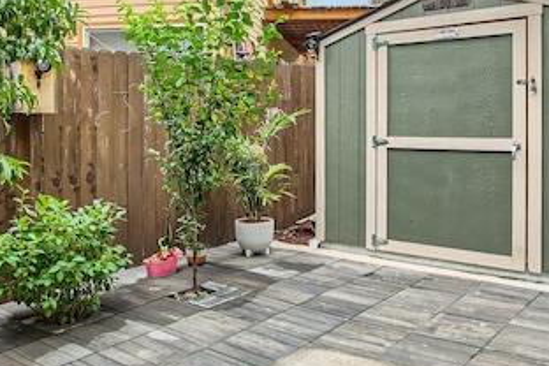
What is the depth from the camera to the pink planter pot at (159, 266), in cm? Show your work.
Edge pixels: (144, 264), (179, 259)
Physical span across the view ≈ 26.7 cm
Apparent span = √((179 − 144)² + (264 − 259)²) = 35 px
Focal length ≈ 580 px
Distance = focal length × physical span ÷ apparent span = 580 × 26.7 ÷ 35 = 442.5 cm
